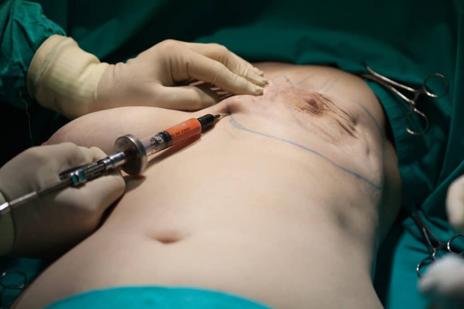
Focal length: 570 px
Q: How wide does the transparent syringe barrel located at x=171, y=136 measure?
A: About 1.7 centimeters
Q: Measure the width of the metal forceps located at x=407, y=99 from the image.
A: About 7.5 centimeters
